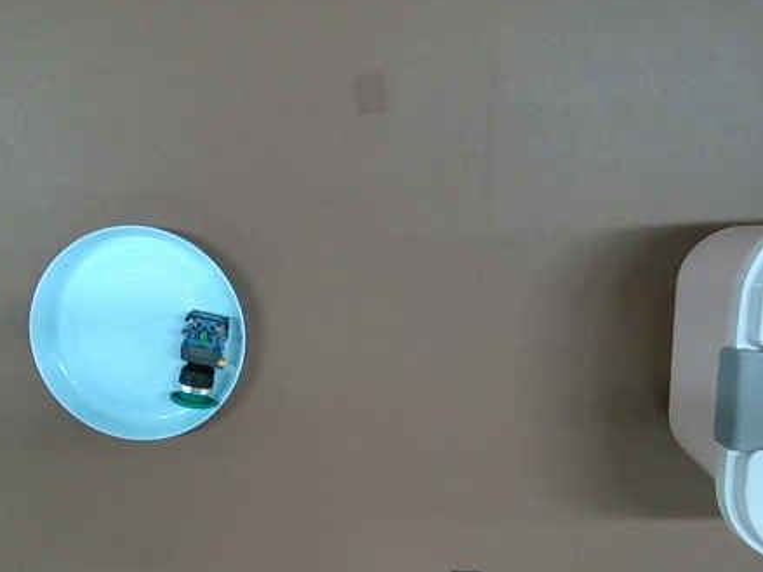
Query: Tell me if the blue plate would slide into a 110mm opening without touching the sides.
Result: no
Query: Camera-to-blue plate range?
Result: around 577mm
